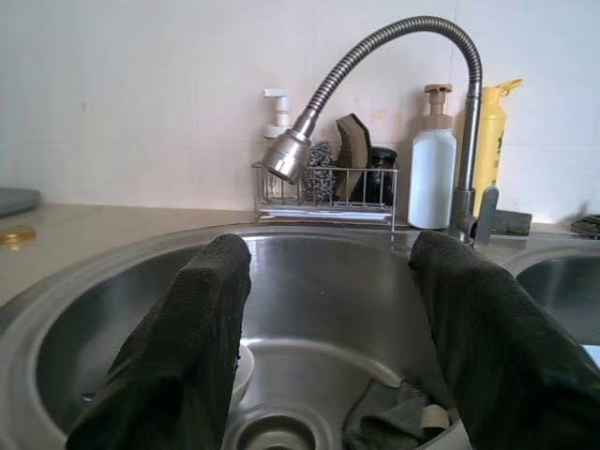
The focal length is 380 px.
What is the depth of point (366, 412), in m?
0.423
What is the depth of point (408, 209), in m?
0.540
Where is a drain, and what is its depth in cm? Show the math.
Position in the image: (272, 431)
Edges: (242, 432), (311, 432)
Size in pixels = 311 - 242 = 69 px
True size ≈ 7.8 cm
Depth = focal length × true size / size in pixels = 380 × 7.8 / 69 = 43.0 cm
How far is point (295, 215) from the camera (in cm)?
53.5
